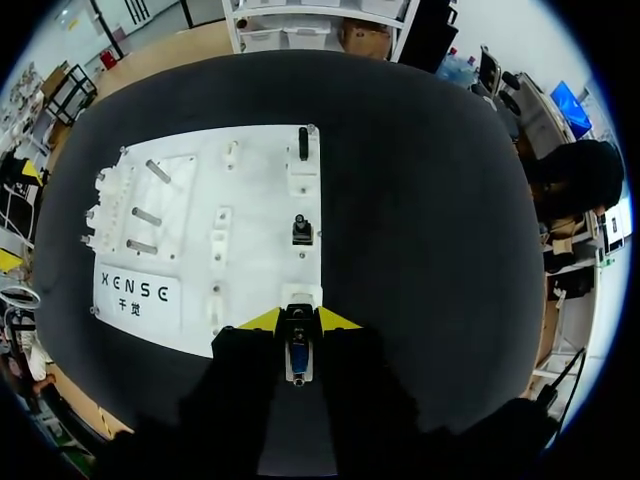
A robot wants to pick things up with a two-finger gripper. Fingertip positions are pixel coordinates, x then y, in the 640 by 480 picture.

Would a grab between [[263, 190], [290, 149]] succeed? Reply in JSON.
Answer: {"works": false, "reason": "finger_hits_object"}

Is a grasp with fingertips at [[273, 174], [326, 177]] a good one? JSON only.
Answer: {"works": false, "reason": "misses"}

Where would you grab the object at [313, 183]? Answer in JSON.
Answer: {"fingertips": [[281, 155], [325, 155]]}

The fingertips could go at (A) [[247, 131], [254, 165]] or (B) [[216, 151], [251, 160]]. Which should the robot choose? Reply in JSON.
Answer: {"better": "B", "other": "misses"}

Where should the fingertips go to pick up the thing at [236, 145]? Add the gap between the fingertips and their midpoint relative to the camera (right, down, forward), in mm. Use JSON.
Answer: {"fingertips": [[222, 149], [249, 156]], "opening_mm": 36, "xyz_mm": [-79, -88, 209]}

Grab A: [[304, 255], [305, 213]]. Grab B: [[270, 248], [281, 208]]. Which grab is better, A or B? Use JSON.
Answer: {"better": "A", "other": "misses"}

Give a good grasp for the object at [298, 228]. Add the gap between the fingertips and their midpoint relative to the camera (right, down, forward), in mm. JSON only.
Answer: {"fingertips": [[280, 233], [324, 234]], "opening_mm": 39, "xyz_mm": [-5, 0, 186]}

